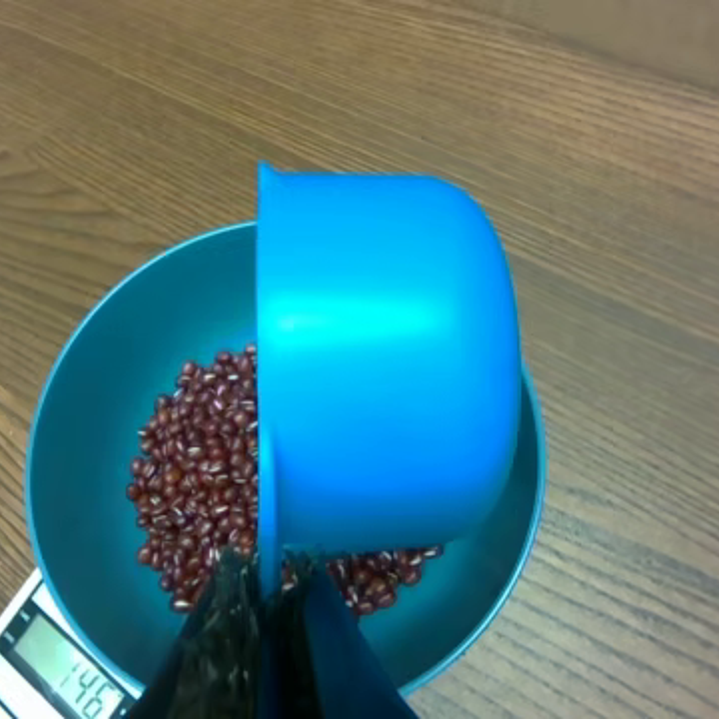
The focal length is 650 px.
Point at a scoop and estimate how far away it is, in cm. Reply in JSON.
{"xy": [384, 296], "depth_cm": 10.8}
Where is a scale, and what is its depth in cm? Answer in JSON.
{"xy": [34, 676], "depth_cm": 26.6}
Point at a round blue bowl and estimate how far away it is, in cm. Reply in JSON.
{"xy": [176, 312], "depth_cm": 26.2}
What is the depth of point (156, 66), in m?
0.437
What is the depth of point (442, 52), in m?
0.413
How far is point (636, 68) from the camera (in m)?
0.390
